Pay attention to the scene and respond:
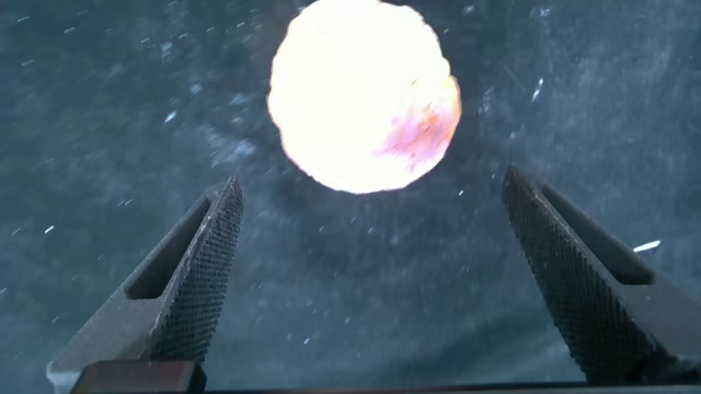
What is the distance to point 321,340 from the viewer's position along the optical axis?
8.36 inches

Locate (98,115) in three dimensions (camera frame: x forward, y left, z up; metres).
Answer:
(0.149, 0.104, 0.034)

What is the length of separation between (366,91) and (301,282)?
0.118 metres

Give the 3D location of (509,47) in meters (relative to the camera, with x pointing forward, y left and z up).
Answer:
(0.168, -0.079, 0.071)

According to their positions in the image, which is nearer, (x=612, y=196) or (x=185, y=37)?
(x=185, y=37)

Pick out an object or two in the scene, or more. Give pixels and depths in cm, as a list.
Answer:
- pink walnut-like ball [364,93]: 11.8 cm

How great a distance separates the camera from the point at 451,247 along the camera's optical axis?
0.204 m

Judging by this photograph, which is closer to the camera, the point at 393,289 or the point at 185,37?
the point at 185,37

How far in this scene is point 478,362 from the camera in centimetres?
24.3

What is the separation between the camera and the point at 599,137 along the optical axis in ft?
0.638

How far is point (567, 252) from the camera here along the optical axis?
0.084m

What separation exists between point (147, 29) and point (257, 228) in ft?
0.323

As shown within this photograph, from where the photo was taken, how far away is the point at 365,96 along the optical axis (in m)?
0.118

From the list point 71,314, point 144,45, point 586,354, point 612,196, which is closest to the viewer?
point 586,354

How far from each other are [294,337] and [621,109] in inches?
8.79

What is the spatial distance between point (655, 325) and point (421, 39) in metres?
0.105

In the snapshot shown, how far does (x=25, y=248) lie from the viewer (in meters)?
0.164

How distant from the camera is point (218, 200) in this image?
0.102 meters
